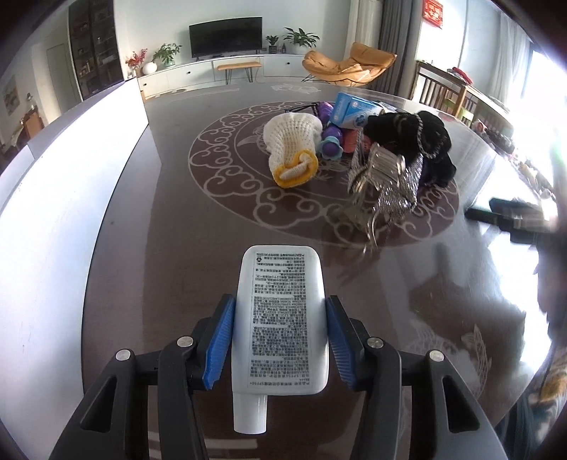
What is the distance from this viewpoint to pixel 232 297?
0.109 metres

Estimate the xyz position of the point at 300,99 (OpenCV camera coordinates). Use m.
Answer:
(0.041, -0.271, 0.339)

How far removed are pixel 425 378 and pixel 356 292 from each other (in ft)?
0.247

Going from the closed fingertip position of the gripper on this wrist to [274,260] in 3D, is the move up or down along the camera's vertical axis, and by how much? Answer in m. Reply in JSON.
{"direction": "up", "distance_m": 0.026}

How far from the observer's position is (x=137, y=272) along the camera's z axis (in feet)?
0.426

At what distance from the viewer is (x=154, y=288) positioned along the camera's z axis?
0.124 metres

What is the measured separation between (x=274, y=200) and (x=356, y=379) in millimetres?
140

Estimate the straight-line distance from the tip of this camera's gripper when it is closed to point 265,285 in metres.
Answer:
0.022

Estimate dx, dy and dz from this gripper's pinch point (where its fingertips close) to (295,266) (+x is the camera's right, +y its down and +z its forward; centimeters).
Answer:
(1.0, -2.3, -1.0)

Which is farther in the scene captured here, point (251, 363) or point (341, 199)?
point (341, 199)

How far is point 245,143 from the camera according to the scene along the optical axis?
226 mm

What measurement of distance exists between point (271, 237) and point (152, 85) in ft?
10.201

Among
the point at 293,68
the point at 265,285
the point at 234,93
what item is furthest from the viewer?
the point at 293,68

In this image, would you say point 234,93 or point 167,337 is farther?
point 234,93

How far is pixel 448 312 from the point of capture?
0.382 feet

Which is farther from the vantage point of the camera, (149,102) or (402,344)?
(149,102)

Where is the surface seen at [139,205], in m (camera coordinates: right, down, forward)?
(-0.126, -0.036, 0.167)

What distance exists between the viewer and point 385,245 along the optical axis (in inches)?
5.87

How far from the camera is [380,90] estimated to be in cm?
196.3

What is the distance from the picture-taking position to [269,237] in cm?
15.0

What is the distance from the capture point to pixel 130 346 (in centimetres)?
10.0

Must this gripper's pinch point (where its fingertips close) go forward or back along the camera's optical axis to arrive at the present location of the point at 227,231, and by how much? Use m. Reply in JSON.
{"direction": "forward", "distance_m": 0.021}

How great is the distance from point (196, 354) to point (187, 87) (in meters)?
3.015

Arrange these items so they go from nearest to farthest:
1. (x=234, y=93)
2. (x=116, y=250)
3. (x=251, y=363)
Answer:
1. (x=251, y=363)
2. (x=116, y=250)
3. (x=234, y=93)

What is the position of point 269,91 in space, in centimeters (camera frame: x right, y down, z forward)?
(-1.7, -32.0, 37.2)

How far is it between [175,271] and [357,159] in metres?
0.137

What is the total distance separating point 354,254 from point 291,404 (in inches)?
4.06
